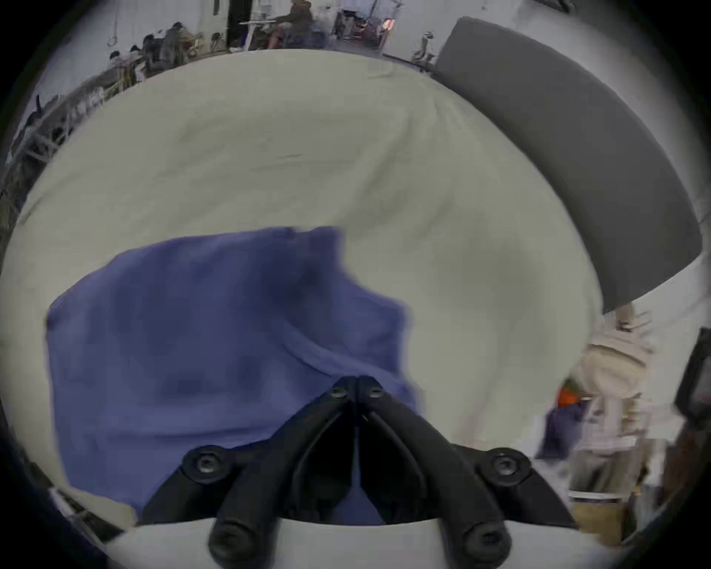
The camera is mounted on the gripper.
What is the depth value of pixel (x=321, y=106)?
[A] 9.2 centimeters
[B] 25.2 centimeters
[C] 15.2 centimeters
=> [B] 25.2 centimeters
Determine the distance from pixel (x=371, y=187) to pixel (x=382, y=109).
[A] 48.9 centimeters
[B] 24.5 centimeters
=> [B] 24.5 centimeters
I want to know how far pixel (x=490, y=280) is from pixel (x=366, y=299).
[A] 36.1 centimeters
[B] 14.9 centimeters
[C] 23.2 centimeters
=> [B] 14.9 centimeters
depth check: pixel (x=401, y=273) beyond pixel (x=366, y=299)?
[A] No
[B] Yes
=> [B] Yes
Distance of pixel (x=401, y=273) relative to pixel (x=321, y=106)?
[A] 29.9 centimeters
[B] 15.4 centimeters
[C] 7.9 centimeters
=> [A] 29.9 centimeters
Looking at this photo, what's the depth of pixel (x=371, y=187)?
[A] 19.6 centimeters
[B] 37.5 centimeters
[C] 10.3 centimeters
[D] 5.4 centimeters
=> [A] 19.6 centimeters
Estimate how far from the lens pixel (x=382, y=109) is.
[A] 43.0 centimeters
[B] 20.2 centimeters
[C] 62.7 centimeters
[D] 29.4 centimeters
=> [D] 29.4 centimeters
